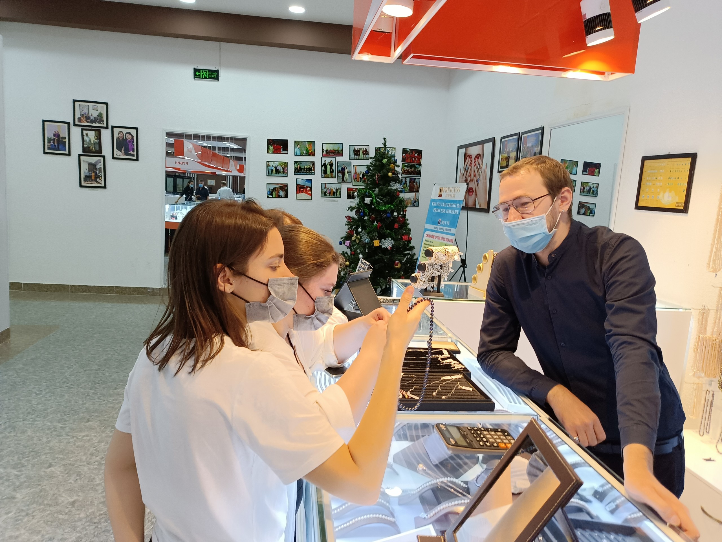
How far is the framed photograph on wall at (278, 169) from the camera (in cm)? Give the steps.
Endpoints: (266, 168), (287, 168)
Real size ≈ 32.9 cm
Size in pixels = 287 - 266 = 21 px
Focal length ≈ 480 px
Distance = focal length * real size / size in pixels = 480 * 32.9 / 21 = 752.0 cm
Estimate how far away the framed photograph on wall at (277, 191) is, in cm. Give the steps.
Endpoints: (266, 190), (287, 190)
Real size ≈ 33.5 cm
Size in pixels = 287 - 266 = 21 px
Distance = focal length * real size / size in pixels = 480 * 33.5 / 21 = 765.7 cm
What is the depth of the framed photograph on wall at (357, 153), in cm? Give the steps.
Endpoints: (349, 152), (369, 152)
Real size ≈ 31.7 cm
Size in pixels = 369 - 349 = 20 px
Distance = focal length * real size / size in pixels = 480 * 31.7 / 20 = 760.8 cm
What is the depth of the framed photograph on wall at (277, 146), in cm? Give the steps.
Endpoints: (266, 146), (288, 146)
Real size ≈ 33.2 cm
Size in pixels = 288 - 266 = 22 px
Distance = focal length * real size / size in pixels = 480 * 33.2 / 22 = 724.4 cm
